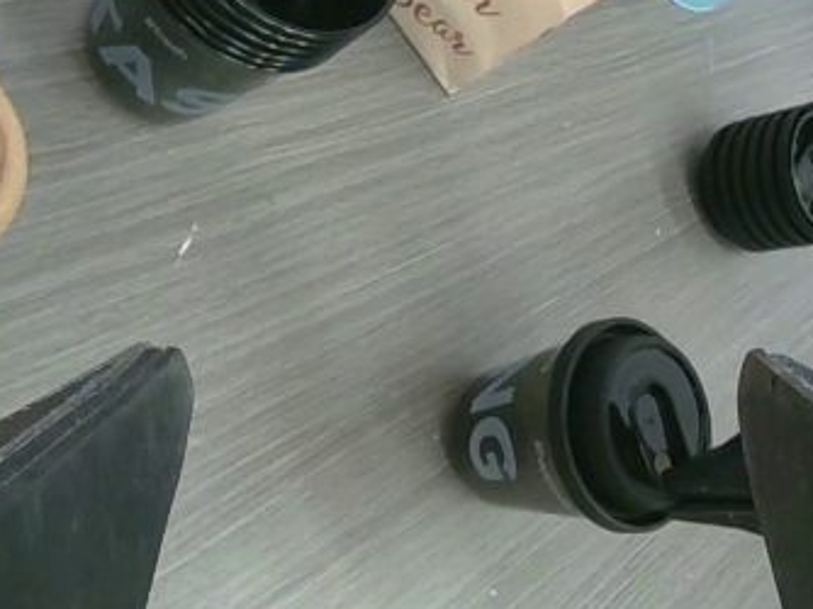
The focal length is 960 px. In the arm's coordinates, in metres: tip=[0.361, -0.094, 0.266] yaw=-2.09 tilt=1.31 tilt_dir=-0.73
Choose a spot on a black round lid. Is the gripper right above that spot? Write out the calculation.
Black round lid: pixel (638, 422)
Going straight down, the gripper lands at: (26, 497)
Gap right in the picture: about 0.203 m
Gap up in the picture: about 0.033 m
Picture right, in the arm's axes = (cos(yaw), sin(yaw)) = (cos(-2.09), sin(-2.09)) = (-0.496, -0.868)
Picture up, in the arm's axes = (-sin(yaw), cos(yaw)) = (0.868, -0.496)
Move = gap right * picture right + gap up * picture up = 0.203 * (-0.496, -0.868) + 0.033 * (0.868, -0.496) = (-0.072, -0.193) m
New position = tip + move = (0.361, -0.094) + (-0.072, -0.193) = (0.289, -0.287) m
Length of the move = sqrt((-0.072)^2 + (-0.193)^2) = 0.206 m
Lined up (within 0.02 m)? 0.206 >= 0.02, so no
